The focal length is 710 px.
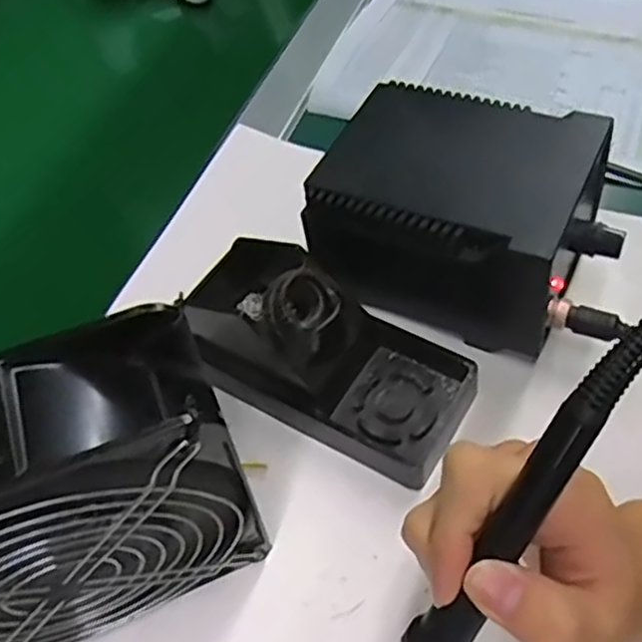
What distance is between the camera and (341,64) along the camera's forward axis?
0.538 m

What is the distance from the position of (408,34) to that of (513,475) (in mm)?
447

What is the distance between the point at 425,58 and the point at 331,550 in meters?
0.378

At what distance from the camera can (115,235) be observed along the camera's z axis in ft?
2.525

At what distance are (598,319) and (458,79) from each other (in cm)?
26.0

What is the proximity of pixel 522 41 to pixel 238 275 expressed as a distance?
31.9 cm

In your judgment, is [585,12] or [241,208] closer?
[241,208]

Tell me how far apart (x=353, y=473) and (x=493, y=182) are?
0.167m

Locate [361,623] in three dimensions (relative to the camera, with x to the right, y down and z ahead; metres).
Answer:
(0.019, 0.138, 0.324)

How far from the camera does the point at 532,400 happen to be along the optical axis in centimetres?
37.9

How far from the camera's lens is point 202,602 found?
1.115ft

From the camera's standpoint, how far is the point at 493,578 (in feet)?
0.698

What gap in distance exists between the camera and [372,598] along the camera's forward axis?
1.080 feet

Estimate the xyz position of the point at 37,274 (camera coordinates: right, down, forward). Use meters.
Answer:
(-0.295, -0.049, 0.770)

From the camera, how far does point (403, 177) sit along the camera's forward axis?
0.371m

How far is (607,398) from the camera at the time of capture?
0.631 ft

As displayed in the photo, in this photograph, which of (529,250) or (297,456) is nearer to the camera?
(529,250)

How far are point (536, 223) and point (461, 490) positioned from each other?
0.544 ft

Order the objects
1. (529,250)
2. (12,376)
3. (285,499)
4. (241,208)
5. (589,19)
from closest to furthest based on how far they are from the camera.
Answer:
(12,376) < (529,250) < (285,499) < (241,208) < (589,19)

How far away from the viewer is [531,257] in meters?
0.330

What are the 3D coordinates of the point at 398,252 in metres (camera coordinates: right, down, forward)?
(0.041, -0.036, 0.372)

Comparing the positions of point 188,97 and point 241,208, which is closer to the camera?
point 241,208

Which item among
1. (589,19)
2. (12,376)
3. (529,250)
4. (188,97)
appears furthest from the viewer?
(188,97)
